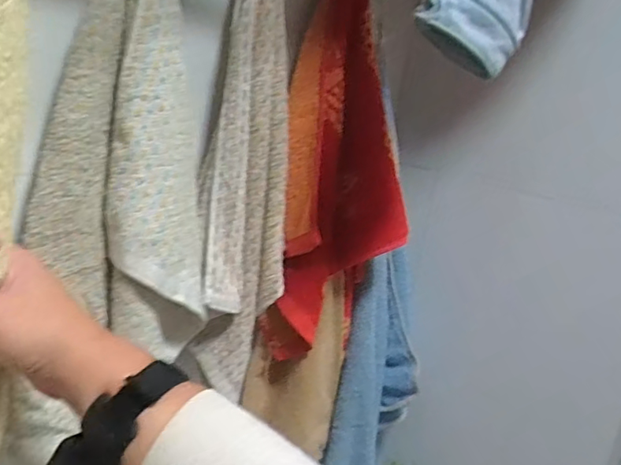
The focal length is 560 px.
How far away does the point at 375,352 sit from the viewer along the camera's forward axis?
0.741m

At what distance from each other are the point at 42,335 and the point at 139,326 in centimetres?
13.6

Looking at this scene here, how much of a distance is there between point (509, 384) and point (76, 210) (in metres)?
0.643

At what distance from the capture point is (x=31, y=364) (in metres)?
0.324

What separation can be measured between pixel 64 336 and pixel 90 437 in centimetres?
6.3

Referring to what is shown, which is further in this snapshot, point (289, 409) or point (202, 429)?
point (289, 409)

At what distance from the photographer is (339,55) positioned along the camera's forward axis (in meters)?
0.595

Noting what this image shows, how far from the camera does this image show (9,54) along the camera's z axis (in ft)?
1.092

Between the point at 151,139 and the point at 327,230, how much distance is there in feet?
0.859

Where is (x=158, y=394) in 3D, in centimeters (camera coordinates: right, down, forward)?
(-9.0, 9.7, 32.6)

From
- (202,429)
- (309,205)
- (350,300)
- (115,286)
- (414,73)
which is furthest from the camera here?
(414,73)

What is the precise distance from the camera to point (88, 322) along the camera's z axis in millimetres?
346

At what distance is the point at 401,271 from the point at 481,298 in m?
0.144

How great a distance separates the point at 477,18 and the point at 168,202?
26.9 cm

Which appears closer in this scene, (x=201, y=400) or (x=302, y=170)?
(x=201, y=400)

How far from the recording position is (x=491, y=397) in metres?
0.822

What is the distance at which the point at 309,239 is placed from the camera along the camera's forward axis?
605 millimetres

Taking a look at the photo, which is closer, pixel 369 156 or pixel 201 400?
pixel 201 400

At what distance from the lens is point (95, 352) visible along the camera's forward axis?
329 mm

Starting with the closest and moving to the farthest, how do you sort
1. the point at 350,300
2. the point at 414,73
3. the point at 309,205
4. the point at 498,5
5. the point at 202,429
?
the point at 202,429 → the point at 498,5 → the point at 309,205 → the point at 350,300 → the point at 414,73

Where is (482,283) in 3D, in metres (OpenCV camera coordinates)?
(0.242, 0.073, 0.790)

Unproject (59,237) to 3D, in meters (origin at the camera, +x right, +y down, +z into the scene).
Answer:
(-0.197, 0.004, 0.431)

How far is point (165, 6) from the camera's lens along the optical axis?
429mm
